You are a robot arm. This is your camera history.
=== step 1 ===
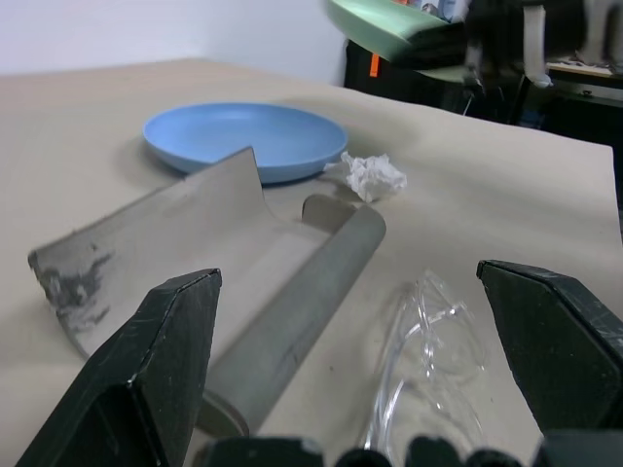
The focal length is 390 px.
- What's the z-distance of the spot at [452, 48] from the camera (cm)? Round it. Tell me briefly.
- Roughly 26cm from the viewpoint.
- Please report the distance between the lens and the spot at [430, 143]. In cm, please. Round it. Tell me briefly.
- Around 45cm.
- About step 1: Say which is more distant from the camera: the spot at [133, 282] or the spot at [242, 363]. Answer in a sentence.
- The spot at [133, 282] lies farther out.
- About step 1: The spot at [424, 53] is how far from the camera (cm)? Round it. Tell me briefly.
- Looks like 27cm.
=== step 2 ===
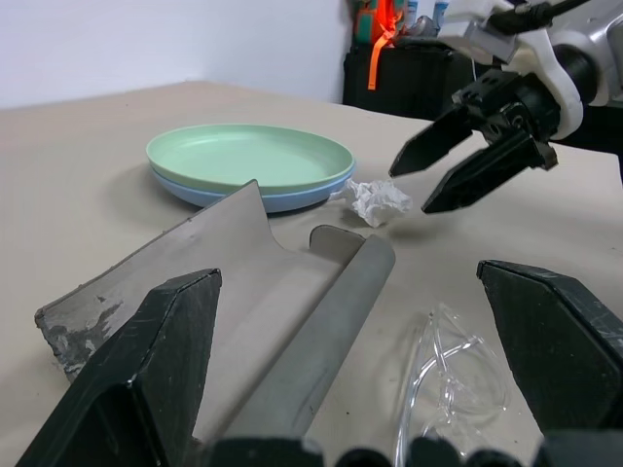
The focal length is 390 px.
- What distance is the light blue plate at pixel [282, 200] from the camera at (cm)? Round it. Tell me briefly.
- Somewhere near 28cm.
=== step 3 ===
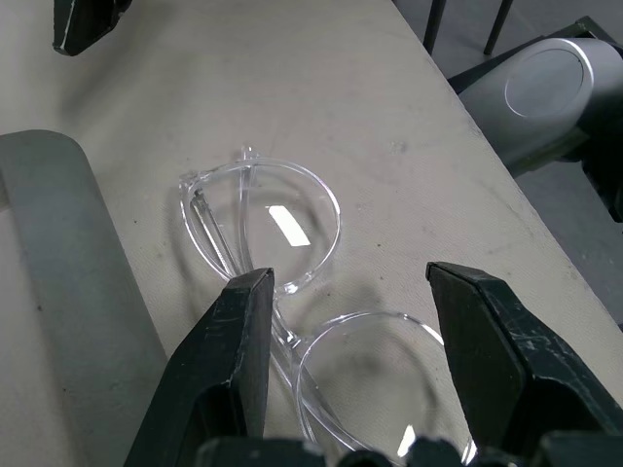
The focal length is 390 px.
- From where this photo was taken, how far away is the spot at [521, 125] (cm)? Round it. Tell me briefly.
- Estimated at 30cm.
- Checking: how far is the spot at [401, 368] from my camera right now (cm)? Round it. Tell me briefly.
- About 12cm.
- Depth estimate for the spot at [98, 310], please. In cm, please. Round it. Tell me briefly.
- Depth: 12cm.
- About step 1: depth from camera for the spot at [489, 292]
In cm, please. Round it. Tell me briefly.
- Roughly 10cm from the viewpoint.
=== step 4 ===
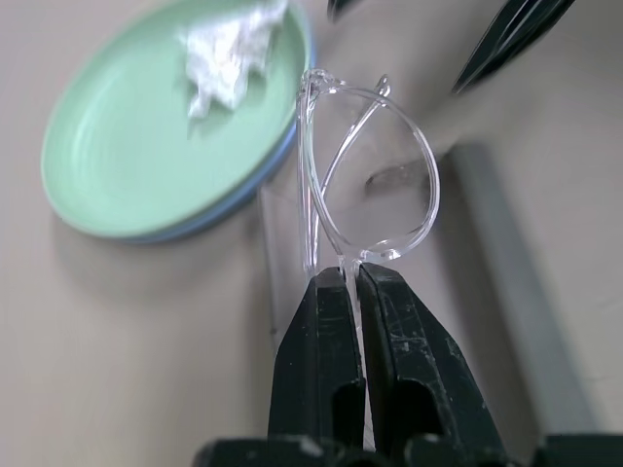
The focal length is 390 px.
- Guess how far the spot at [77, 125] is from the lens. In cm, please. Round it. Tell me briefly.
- About 28cm.
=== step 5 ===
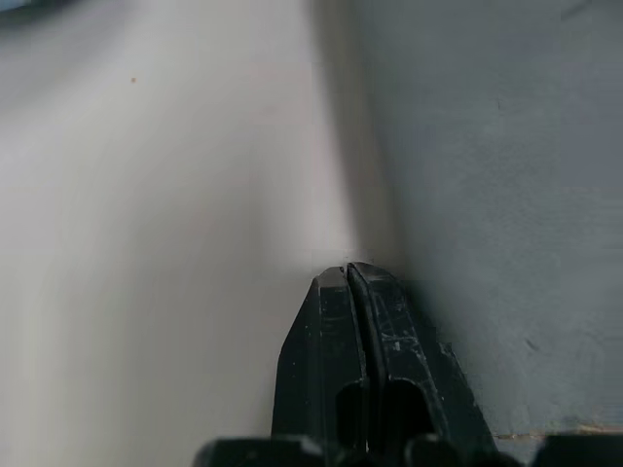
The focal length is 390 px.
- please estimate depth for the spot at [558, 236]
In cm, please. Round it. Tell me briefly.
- 9cm.
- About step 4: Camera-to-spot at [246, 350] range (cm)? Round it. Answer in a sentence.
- It's about 19cm away.
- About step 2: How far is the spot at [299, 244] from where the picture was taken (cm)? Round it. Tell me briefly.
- About 26cm from the camera.
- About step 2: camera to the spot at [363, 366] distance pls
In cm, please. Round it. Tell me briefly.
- About 17cm.
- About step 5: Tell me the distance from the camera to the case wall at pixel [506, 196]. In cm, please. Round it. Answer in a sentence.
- I'd estimate 9cm.
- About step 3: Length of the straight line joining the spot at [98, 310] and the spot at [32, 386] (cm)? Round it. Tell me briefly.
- Roughly 3cm in a straight line.
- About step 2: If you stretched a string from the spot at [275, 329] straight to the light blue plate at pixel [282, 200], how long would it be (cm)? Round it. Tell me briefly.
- Estimated: 11cm.
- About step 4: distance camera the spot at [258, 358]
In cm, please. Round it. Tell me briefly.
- Approximately 19cm.
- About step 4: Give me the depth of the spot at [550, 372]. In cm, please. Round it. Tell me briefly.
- Somewhere near 14cm.
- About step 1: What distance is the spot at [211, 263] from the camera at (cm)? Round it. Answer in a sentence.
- The camera is 21cm from the spot at [211, 263].
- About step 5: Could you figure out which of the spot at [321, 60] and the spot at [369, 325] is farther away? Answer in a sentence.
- The spot at [321, 60] is deeper.
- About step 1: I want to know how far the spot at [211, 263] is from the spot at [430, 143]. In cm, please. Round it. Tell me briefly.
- 33cm
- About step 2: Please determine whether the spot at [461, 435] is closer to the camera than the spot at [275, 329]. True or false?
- True
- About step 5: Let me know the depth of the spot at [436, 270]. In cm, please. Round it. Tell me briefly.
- About 8cm.
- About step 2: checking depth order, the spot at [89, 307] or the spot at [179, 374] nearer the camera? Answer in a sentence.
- It's the spot at [179, 374].
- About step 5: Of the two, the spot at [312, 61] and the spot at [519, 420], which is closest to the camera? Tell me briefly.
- The spot at [519, 420], it seems.
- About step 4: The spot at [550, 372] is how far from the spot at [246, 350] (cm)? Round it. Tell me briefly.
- Around 13cm, point to point.
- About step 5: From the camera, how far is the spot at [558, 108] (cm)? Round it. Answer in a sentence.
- The depth is 9cm.
